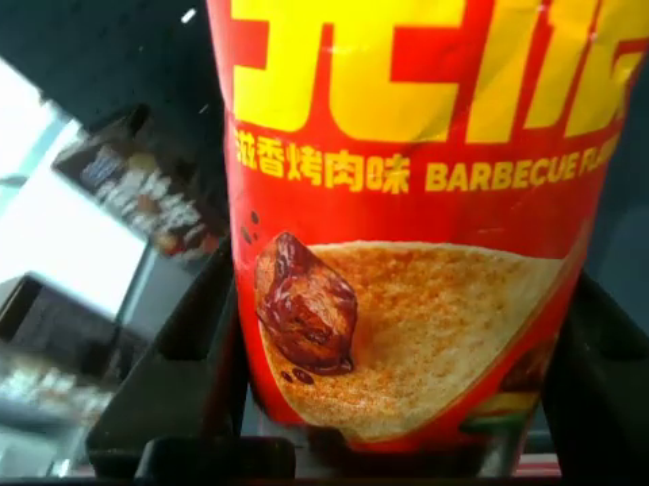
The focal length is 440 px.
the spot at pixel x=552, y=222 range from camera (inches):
2.5
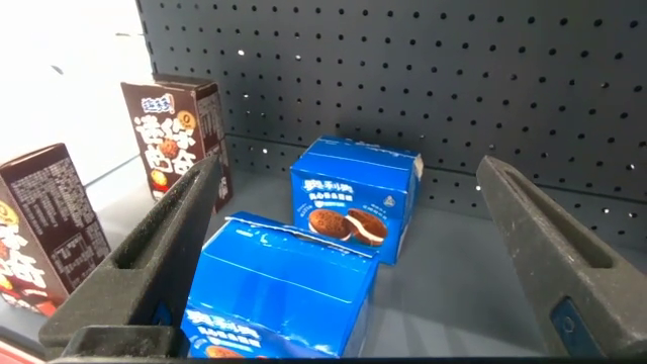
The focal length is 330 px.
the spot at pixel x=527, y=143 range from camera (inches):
13.3
